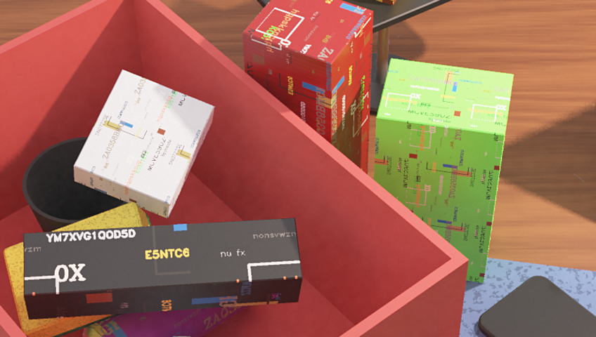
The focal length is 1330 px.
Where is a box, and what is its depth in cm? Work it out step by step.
Position in the image: (144, 144)
Edge pixels: (118, 198), (168, 88)
Size in the image = sqrt((168 - 118)**2 + (198 - 88)**2) = 121 px
Actual size ~ 9.0 cm
Depth = focal length * actual size / size in the image = 1330 * 9.0 / 121 = 98.9 cm
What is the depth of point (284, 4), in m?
0.980
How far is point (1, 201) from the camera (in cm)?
110.0
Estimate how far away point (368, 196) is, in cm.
91.1
